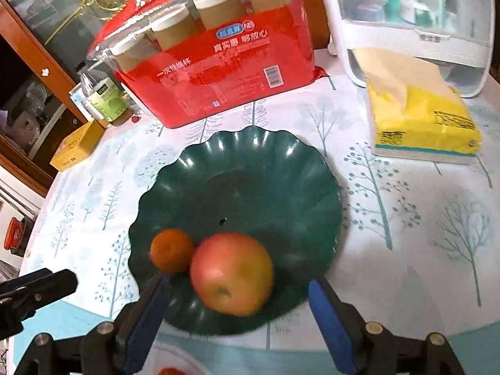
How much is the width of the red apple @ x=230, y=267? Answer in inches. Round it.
Somewhere near 3 in.
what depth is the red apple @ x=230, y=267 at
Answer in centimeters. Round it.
Estimated at 17 cm.
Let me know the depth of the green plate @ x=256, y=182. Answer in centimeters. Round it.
Somewhere near 27 cm.
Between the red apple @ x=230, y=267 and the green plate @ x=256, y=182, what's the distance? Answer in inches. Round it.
Around 5 in.
